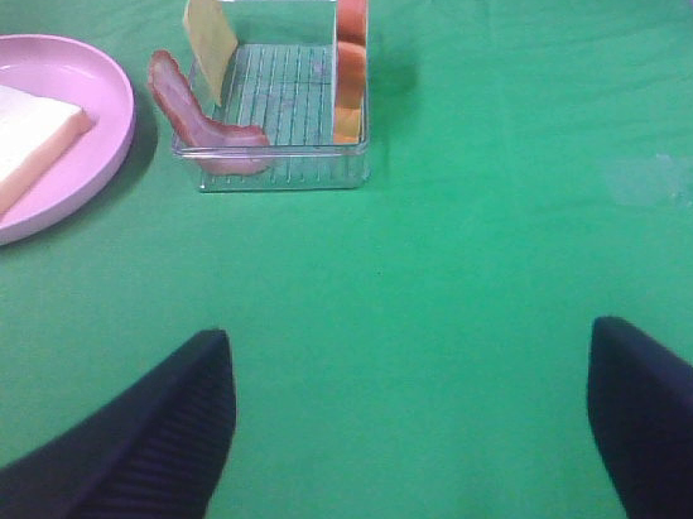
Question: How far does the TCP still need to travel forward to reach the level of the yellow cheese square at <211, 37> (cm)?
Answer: 42

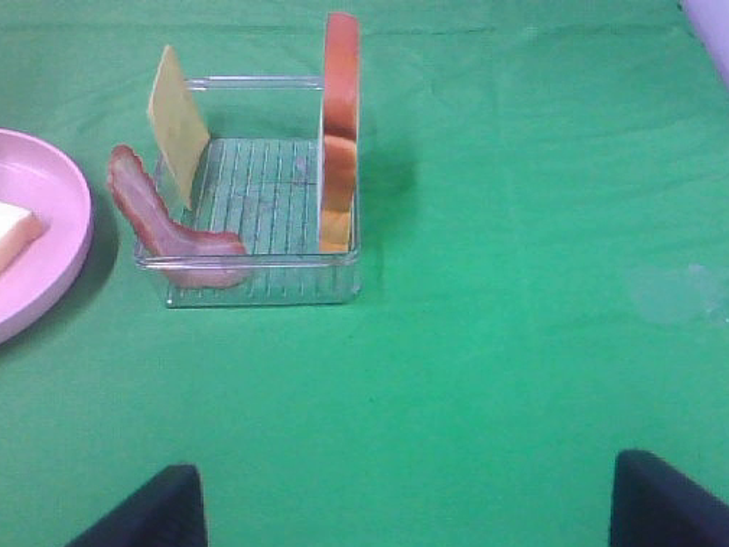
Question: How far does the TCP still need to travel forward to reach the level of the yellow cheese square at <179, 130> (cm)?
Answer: 42

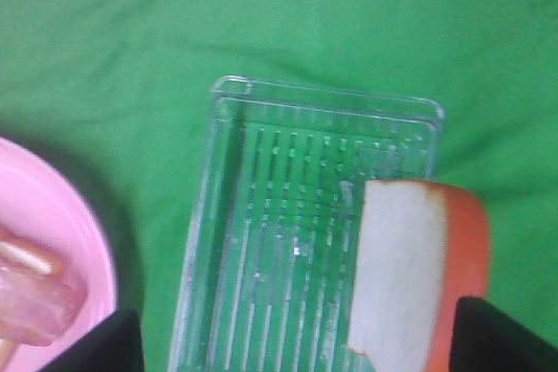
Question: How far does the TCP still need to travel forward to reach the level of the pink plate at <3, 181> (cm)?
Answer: 22

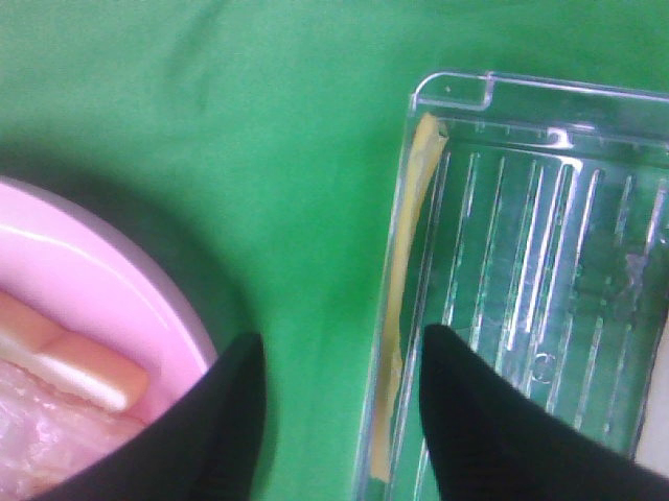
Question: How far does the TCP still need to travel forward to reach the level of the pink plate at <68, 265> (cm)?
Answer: 8

